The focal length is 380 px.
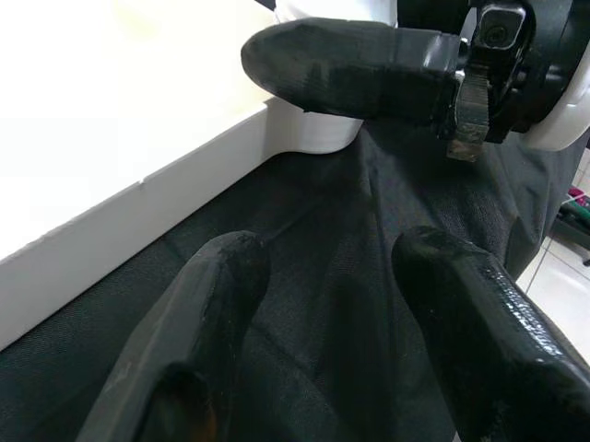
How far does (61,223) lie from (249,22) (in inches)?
5.35

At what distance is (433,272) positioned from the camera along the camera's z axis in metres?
0.078

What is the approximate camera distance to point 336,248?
0.479 feet

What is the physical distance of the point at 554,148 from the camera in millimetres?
127

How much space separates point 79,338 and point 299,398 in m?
0.067

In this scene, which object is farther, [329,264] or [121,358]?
[329,264]

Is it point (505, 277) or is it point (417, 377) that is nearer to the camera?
point (505, 277)

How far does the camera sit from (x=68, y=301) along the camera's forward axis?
0.112m

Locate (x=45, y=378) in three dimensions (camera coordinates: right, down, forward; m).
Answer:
(-0.069, 0.043, 0.102)

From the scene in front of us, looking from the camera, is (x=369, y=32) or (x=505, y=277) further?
(x=369, y=32)

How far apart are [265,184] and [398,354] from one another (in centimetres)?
8.4

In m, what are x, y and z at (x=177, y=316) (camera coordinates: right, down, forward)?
(-0.020, 0.016, 0.063)

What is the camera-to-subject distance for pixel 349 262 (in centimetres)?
14.3

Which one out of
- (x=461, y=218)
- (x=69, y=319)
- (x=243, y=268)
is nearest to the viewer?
(x=243, y=268)

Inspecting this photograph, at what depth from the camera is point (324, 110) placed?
0.114 metres

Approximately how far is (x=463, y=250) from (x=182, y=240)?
0.305ft

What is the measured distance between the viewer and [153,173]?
10.4 centimetres

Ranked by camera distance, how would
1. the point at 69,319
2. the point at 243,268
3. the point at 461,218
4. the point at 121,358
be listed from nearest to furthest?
1. the point at 121,358
2. the point at 243,268
3. the point at 69,319
4. the point at 461,218

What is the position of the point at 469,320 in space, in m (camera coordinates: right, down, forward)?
(0.030, 0.017, 0.065)

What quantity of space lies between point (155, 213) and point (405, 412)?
99 millimetres

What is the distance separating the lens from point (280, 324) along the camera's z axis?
124 millimetres

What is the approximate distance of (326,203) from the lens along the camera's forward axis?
15.9 centimetres

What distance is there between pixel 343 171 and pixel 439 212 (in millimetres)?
47
